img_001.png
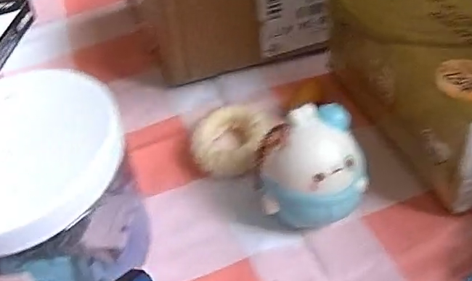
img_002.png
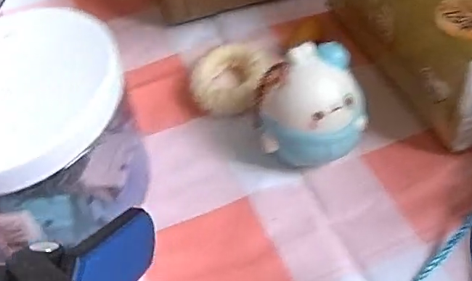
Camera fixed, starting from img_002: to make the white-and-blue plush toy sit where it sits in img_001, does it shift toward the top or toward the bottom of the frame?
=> toward the bottom
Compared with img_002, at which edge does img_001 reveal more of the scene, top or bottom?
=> top
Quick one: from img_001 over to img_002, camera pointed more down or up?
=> down
